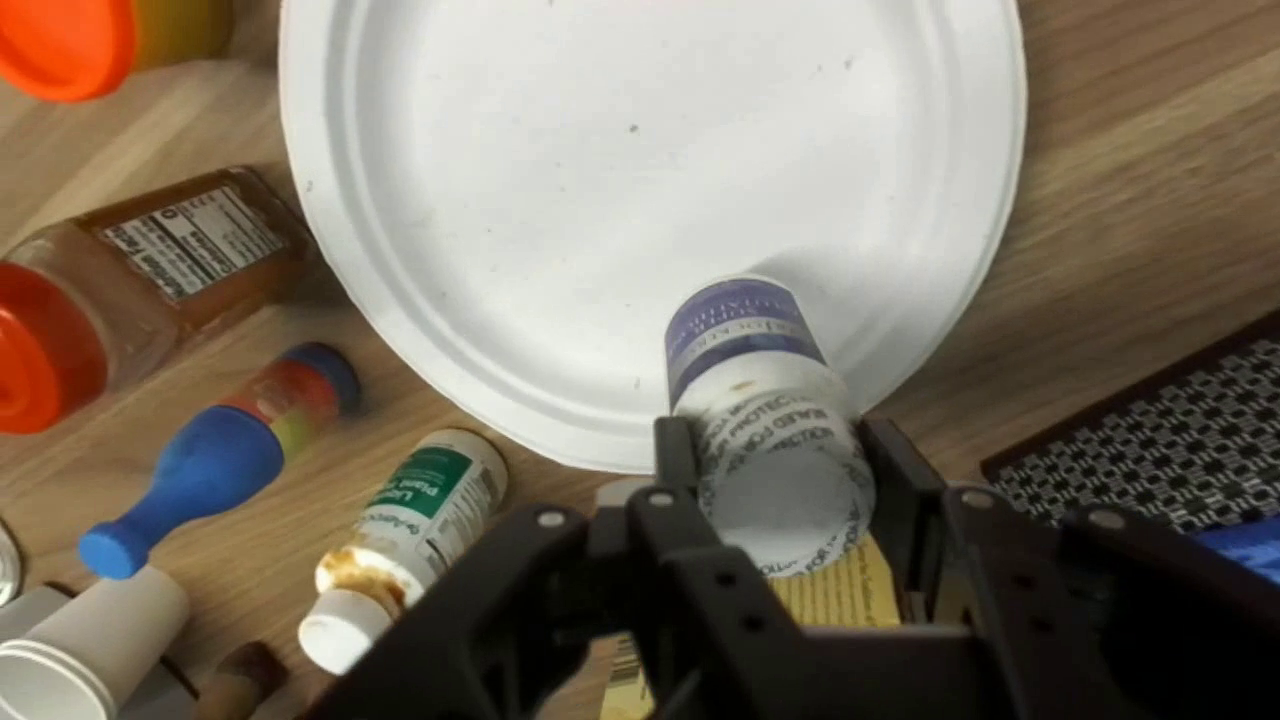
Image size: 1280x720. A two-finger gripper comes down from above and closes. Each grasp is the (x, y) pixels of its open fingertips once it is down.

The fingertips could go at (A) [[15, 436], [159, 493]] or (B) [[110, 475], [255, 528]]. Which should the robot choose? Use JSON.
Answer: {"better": "B", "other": "finger_hits_object"}

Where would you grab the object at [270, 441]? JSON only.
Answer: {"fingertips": [[146, 433], [233, 542]]}

